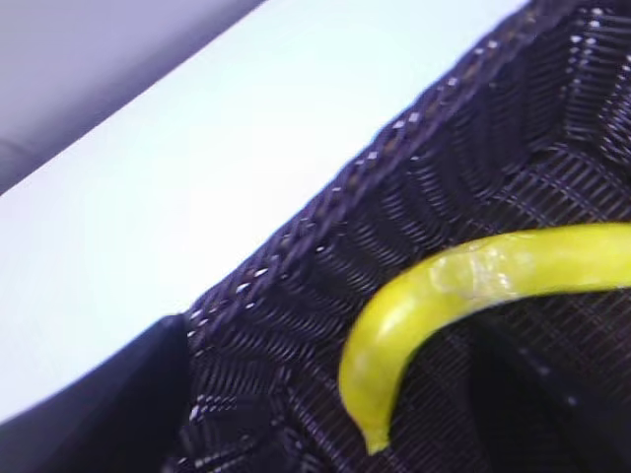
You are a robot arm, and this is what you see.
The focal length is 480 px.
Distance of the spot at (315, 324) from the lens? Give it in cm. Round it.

It's about 27 cm away.

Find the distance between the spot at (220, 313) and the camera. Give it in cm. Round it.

Estimated at 20 cm.

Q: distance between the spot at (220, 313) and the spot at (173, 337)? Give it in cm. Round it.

That's roughly 10 cm.

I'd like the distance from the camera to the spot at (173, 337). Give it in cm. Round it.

It's about 11 cm away.

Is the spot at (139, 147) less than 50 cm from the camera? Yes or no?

Yes.

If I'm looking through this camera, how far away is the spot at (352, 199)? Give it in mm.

It's roughly 197 mm from the lens.

